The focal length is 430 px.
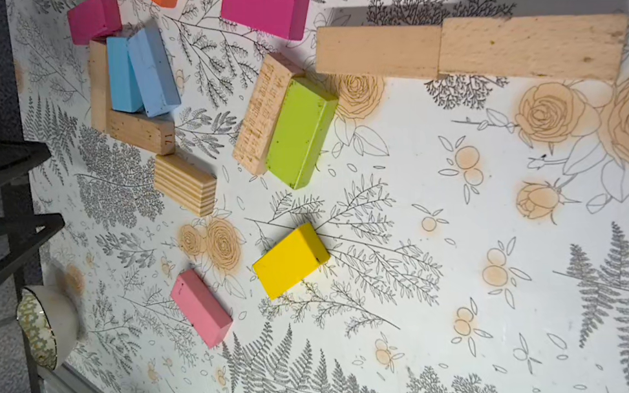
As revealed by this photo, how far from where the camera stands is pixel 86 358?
55.7 cm

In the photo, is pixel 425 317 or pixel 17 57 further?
pixel 17 57

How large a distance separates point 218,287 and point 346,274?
133 millimetres

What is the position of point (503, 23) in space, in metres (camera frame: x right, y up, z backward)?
(0.085, 0.073, -0.194)

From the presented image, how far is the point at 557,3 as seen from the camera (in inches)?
7.60

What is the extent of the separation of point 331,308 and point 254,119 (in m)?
0.13

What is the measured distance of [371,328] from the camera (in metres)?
0.29

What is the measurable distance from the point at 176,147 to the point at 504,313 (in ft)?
0.90

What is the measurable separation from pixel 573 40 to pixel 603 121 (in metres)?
0.04

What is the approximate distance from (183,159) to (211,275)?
0.313 feet

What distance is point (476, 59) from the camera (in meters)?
0.20

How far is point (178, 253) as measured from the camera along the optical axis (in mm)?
397

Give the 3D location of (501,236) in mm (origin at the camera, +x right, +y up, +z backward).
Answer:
(98, -19, -228)

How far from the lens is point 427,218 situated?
0.25m

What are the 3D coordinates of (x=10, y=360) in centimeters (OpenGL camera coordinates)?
(-44.2, -22.2, -63.5)

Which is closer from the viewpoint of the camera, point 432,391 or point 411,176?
point 411,176

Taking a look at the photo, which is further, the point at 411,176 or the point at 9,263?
the point at 9,263

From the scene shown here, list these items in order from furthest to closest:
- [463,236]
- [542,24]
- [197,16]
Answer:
[197,16] → [463,236] → [542,24]

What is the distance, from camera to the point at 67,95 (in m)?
0.46

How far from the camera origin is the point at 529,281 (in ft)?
0.74

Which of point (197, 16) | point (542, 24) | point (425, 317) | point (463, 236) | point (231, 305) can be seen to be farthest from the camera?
point (231, 305)

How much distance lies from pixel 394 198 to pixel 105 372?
456 millimetres

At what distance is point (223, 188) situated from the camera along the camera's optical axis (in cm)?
34.5
